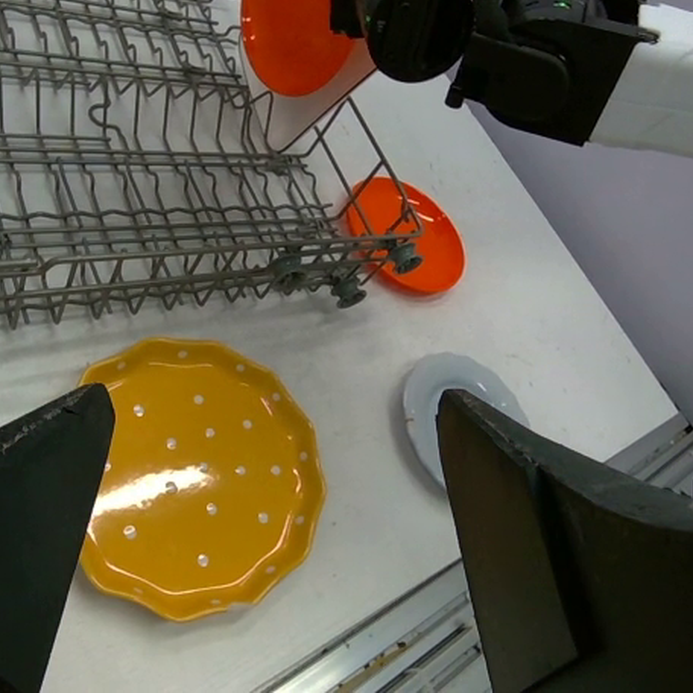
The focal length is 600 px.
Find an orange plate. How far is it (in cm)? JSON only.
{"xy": [295, 53], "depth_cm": 53.8}
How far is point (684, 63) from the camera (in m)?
0.274
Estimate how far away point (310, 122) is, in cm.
58.2
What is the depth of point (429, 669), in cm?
43.3
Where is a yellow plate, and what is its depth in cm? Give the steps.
Location: (210, 496)
Edges: (202, 342), (202, 614)
Apparent span = 614 - 342 = 272 px
Actual span ~ 19.0 cm
Depth = focal length * actual span / apparent span = 600 * 19.0 / 272 = 41.9 cm
